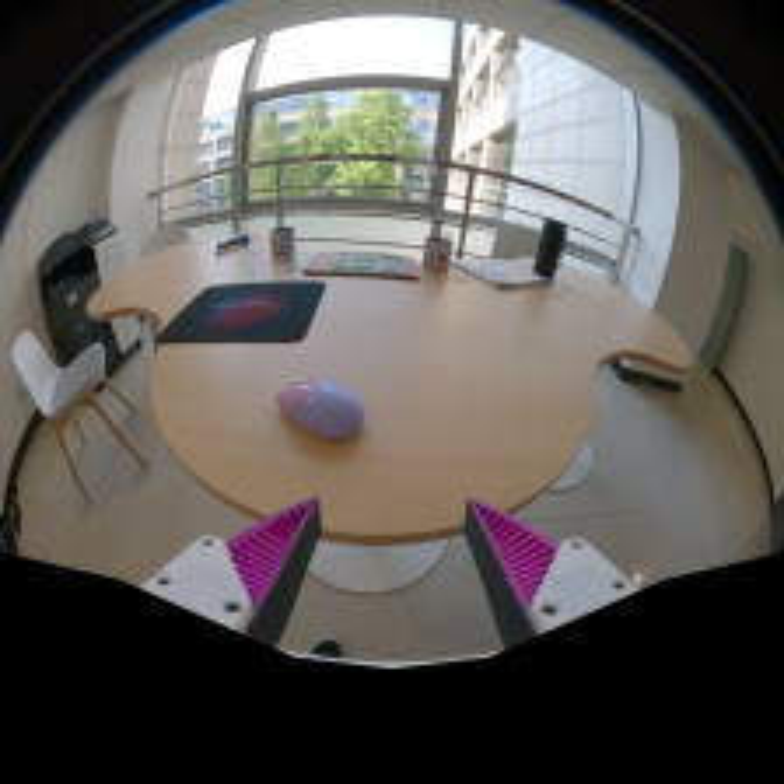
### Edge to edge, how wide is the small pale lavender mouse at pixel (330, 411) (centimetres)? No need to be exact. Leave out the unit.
6

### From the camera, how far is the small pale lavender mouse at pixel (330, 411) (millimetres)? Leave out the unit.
299

